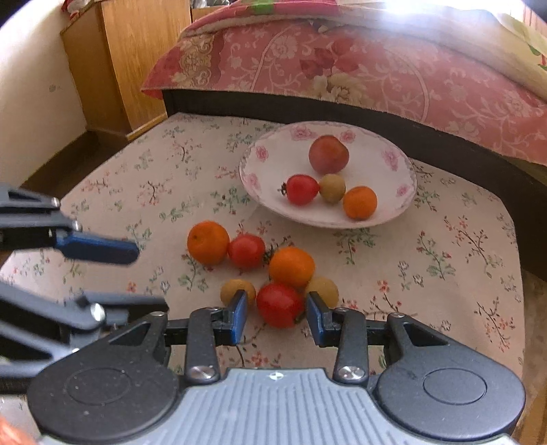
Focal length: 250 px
Prompt: For the log: distance between the white floral plate at x=400, y=205 and the wooden cabinet at x=130, y=62?
Response: About 33.6 in.

Prompt: For this image, determine the depth of the white floral plate at x=400, y=205.
Response: About 8.0 in.

Prompt: Is the wooden cabinet at x=130, y=62 farther from the camera than the spot at pixel x=413, y=64, or is it the other way around?
Response: The wooden cabinet at x=130, y=62.

Prompt: the depth at the spot at pixel x=366, y=115?
Response: About 11.5 in.

Prompt: Estimate how far from the lens the spot at pixel x=358, y=64 is.
Response: About 10.1 in.

